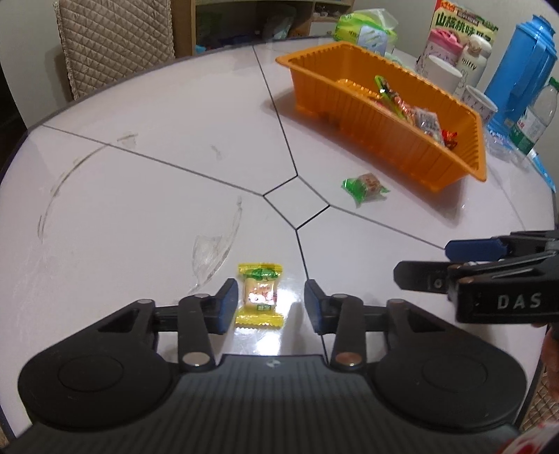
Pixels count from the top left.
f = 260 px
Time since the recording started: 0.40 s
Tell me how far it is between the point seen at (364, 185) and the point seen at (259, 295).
about 0.143m
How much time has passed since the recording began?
0.40 seconds have passed since the recording began.
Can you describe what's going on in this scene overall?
A black gripper reaches over a pale tabletop marked with thin dark lines, with a small wrapped item lying near its jaws. Farther back, another small wrapped item lies near an orange box with some packets in it. Cups, a blue bottle and other items are gathered around the far edge of the table.
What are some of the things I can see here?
Table, gripper, orange box, wrapped items, cups, bottles
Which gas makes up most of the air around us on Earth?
Nitrogen
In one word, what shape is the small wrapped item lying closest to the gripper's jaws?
Rectangular
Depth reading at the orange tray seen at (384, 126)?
about 0.250m
